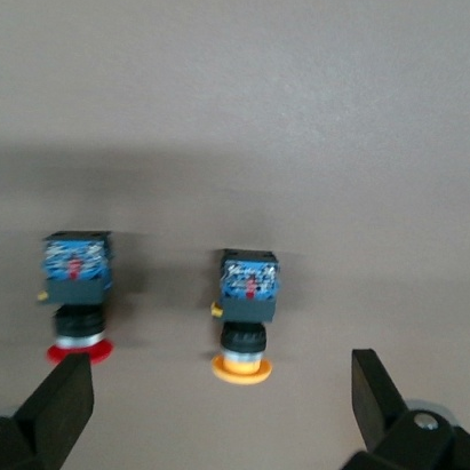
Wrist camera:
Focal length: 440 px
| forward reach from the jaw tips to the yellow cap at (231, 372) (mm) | 110 |
